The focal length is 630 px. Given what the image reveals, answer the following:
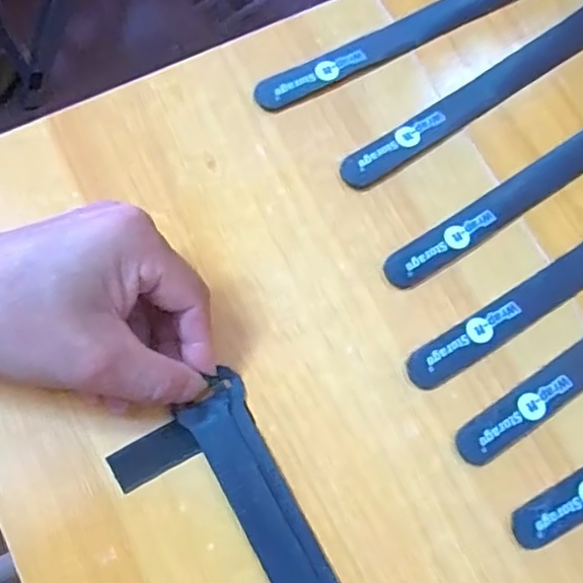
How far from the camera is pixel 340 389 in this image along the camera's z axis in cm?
30.8

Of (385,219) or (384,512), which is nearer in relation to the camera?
(384,512)

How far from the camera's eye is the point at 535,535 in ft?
0.961

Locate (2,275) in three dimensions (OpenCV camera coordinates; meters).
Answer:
(-0.110, -0.006, 0.235)

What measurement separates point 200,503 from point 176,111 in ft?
0.677

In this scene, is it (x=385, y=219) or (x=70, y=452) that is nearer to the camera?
(x=70, y=452)

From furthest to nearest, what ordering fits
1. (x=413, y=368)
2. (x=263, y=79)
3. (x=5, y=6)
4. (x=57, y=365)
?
1. (x=5, y=6)
2. (x=263, y=79)
3. (x=413, y=368)
4. (x=57, y=365)

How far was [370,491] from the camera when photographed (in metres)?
0.296

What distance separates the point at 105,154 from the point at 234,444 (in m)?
0.167

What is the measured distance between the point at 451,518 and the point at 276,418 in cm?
9.4

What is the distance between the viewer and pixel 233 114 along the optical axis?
34.8 cm

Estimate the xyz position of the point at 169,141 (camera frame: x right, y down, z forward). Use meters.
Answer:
(-0.066, -0.081, 0.342)

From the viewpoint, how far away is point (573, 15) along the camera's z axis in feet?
1.259

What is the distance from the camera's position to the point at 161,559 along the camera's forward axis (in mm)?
276

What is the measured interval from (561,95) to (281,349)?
0.214m

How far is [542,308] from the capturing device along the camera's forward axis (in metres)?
0.331

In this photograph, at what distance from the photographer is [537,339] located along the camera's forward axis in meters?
0.325

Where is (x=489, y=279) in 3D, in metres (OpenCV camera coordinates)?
(0.101, -0.006, 0.333)

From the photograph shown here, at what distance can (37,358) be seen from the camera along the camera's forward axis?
0.236 meters

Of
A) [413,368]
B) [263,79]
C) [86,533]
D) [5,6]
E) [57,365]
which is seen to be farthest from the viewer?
[5,6]

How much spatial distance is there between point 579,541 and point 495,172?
190 millimetres

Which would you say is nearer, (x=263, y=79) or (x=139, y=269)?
(x=139, y=269)
